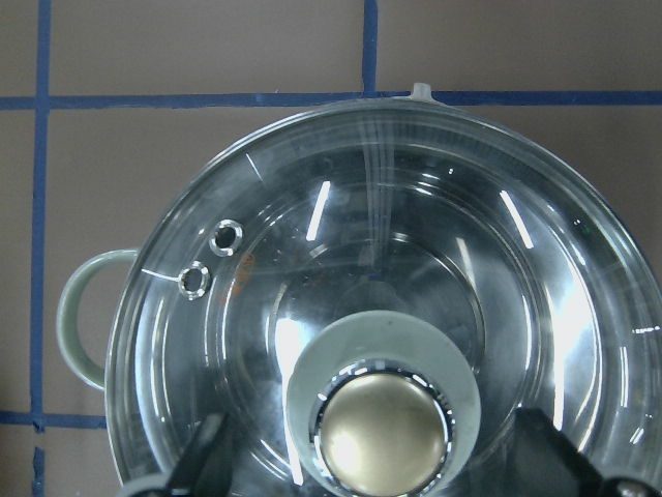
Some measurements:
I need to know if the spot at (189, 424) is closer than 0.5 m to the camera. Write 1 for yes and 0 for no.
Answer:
1
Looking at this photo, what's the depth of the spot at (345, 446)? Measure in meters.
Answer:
0.143 m
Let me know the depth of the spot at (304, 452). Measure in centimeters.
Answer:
15.9 cm
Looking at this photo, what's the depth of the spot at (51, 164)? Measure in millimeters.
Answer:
359 mm
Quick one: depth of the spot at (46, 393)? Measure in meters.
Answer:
0.360 m
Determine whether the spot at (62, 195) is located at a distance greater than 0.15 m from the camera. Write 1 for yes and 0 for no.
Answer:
1
